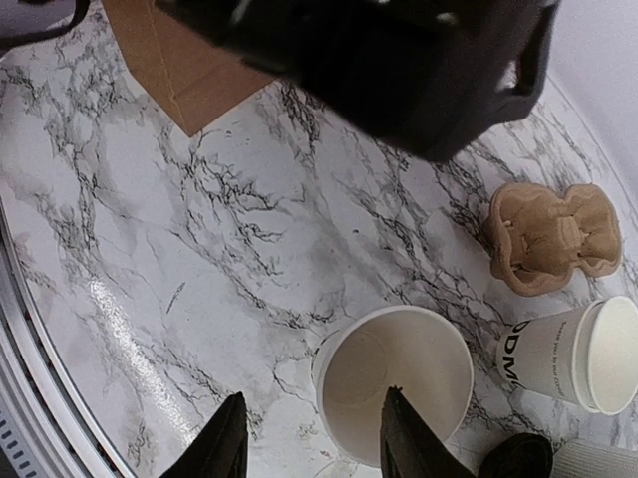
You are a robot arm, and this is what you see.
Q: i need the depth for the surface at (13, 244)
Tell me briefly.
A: Maybe 9.5 in.
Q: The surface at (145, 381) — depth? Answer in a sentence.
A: The depth is 9.3 in.
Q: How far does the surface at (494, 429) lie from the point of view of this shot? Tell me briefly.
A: Somewhere near 10.4 in.
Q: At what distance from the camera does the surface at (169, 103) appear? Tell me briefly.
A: Estimated at 10.1 in.
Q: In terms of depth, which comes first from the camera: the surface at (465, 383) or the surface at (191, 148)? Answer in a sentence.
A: It's the surface at (465, 383).
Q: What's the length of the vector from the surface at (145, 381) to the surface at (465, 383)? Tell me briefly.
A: Just about 9.1 in.
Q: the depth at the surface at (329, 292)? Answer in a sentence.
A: It's about 10.9 in away.
